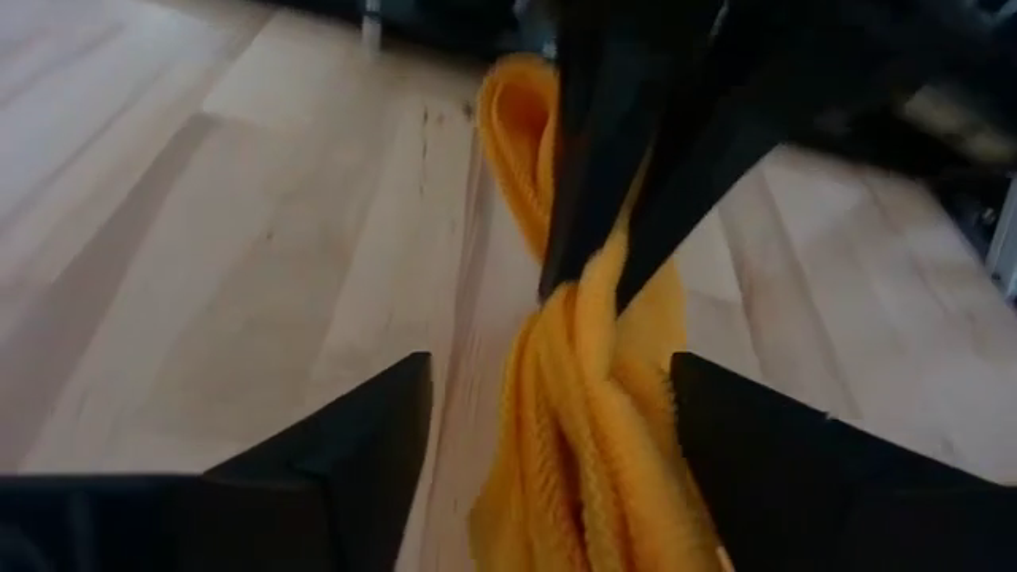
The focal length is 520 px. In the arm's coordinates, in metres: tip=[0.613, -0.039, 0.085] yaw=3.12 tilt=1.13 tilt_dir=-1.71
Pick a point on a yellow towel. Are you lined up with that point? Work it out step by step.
Yellow towel: at (588, 506)
Where the gripper would land if lowered straight down: (560, 380)
Error right in the picture ≈ 0.003 m
Error up in the picture ≈ -0.027 m
Picture right, in the arm's axes = (cos(yaw), sin(yaw)) = (cos(3.12), sin(3.12)) = (-1.000, 0.022)
Picture up, in the arm's axes = (-sin(yaw), cos(yaw)) = (-0.022, -1.000)
Move = error right × picture right + error up × picture up = 0.003 × (-1.000, 0.022) + (-0.027) × (-0.022, -1.000) = (-0.002, 0.027) m
Goal = tip + move = (0.613, -0.039) + (-0.002, 0.027) = (0.611, -0.012) m
Distance to move = √((-0.002)² + 0.027²) = 0.027 m
Lined up (within 0.02 m)? 0.027 ≥ 0.02, so no
